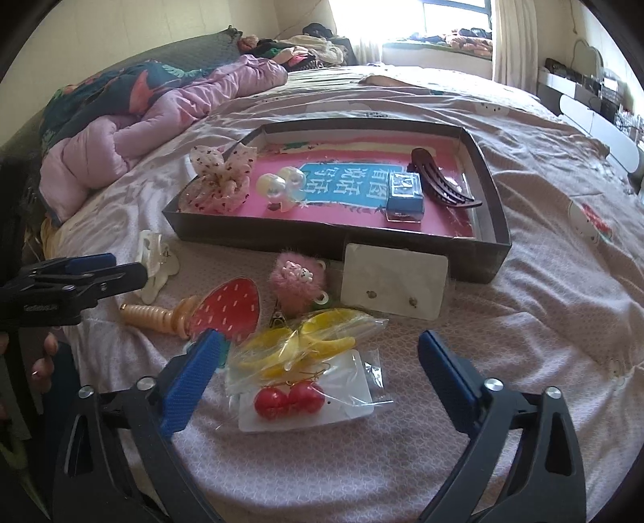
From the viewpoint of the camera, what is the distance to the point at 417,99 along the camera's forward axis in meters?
0.441

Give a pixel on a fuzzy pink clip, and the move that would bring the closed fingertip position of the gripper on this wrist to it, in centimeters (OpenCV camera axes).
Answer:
[296, 285], offset (-1.4, -2.4, 1.2)

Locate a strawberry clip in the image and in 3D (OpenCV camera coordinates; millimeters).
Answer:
(228, 310), at (-65, 33, 165)

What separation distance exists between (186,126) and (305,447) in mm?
975

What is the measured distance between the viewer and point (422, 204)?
0.181 metres

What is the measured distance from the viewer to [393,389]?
114 millimetres

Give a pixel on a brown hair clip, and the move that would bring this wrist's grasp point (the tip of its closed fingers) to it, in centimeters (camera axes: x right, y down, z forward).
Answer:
(438, 184), offset (11.5, -11.4, 8.3)

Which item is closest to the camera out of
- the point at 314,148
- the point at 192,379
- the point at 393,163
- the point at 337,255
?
the point at 192,379

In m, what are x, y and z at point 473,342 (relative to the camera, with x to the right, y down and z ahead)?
(0.091, 0.046, 0.120)

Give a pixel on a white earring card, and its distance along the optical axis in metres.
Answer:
[393,282], 0.143 metres

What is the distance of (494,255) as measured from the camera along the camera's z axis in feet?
0.417

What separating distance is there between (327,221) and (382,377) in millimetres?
138

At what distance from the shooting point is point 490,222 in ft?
0.520

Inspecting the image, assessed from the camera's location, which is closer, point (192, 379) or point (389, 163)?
point (192, 379)

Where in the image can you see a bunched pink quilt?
(133, 133)

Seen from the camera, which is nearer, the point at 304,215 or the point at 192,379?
the point at 192,379

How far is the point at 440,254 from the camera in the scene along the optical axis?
0.458 ft

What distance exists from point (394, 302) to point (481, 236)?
0.104 metres

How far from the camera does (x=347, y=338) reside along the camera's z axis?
0.368ft

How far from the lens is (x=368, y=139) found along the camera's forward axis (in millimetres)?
307

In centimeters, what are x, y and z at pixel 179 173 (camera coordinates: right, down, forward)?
(-24.5, -15.9, 36.3)

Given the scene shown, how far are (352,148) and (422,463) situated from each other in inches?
13.17
